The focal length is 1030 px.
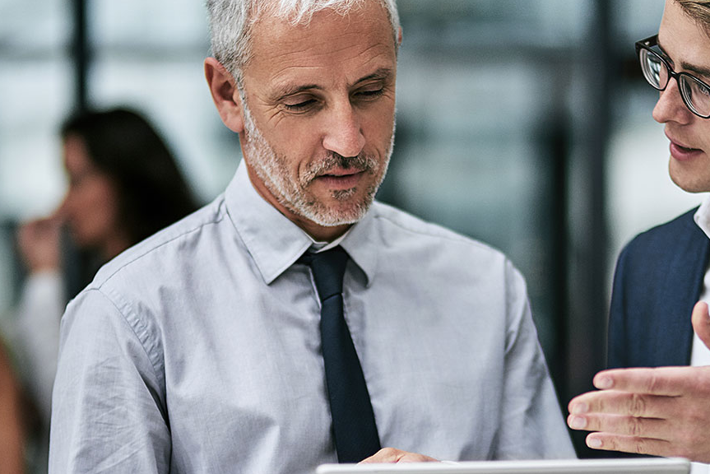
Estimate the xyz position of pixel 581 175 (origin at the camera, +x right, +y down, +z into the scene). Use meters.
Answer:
(0.97, -0.26, 4.35)

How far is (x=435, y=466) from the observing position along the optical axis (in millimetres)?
1058

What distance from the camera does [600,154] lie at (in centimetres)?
431

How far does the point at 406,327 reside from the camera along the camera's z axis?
5.25 feet

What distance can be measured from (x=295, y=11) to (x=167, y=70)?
3.09 meters

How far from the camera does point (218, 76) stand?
63.1 inches

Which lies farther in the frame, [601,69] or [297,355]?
[601,69]

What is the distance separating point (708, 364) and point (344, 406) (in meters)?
0.56

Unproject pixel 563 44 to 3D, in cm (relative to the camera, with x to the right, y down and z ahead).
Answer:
(90, -83, 438)

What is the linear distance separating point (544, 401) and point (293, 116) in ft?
1.98

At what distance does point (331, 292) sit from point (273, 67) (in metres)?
0.35

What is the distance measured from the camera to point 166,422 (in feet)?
4.80

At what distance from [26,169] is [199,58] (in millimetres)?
874

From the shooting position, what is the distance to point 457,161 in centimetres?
441

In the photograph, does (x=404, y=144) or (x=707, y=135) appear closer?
(x=707, y=135)

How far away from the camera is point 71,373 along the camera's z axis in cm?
145

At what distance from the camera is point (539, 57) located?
4.39 m

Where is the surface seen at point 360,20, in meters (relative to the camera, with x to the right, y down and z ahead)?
(0.01, -0.31, 1.47)

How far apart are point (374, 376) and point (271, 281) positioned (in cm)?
21

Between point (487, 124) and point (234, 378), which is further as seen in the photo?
point (487, 124)

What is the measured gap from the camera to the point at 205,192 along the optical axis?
14.5 ft
